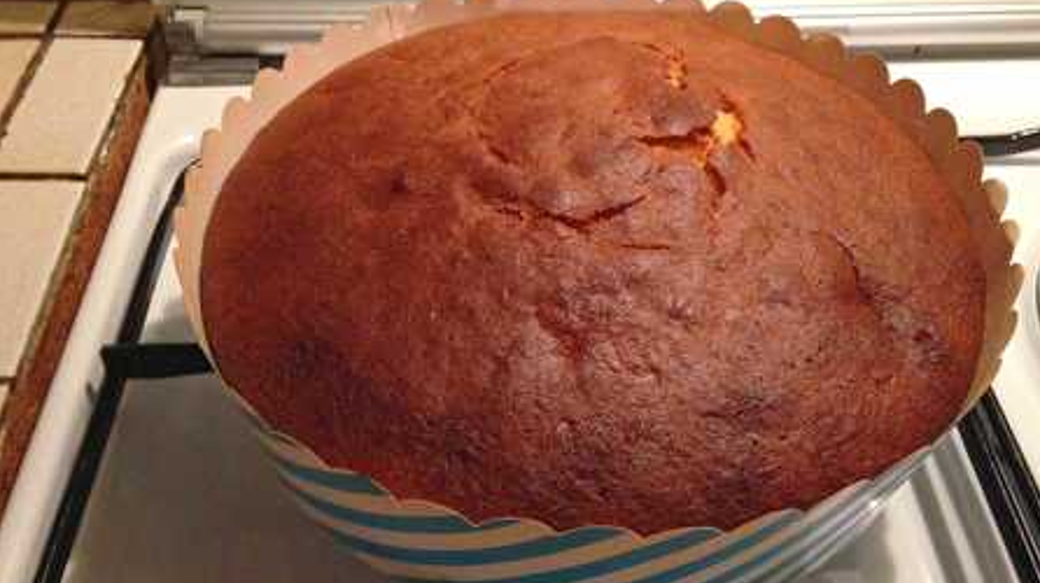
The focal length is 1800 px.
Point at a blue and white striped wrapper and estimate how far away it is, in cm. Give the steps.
Pixel: (588, 551)
Endpoints: (218, 369), (994, 369)
Apparent size = 994 − 218 = 776 px
Real size ≈ 20.0 cm
Depth = focal length × real size ÷ apparent size = 1800 × 20.0 ÷ 776 = 46.4 cm
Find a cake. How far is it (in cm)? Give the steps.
Pixel: (593, 271)
Endpoints: (208, 250), (978, 299)
Apparent size = √((978 − 208)² + (299 − 250)²) = 772 px
Real size ≈ 20.7 cm
Depth = focal length × real size ÷ apparent size = 1800 × 20.7 ÷ 772 = 48.3 cm
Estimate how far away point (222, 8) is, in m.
0.666
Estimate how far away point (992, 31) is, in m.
0.685
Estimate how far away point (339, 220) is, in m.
0.495
